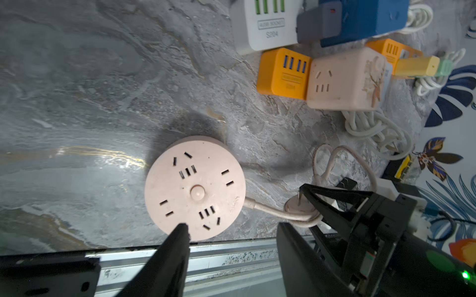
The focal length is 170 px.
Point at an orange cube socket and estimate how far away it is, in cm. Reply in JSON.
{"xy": [283, 71], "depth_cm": 19.1}
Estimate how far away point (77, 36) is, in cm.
13.1
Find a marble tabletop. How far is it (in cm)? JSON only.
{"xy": [77, 102], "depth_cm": 14.1}
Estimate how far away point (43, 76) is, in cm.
12.8
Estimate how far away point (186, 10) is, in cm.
16.0
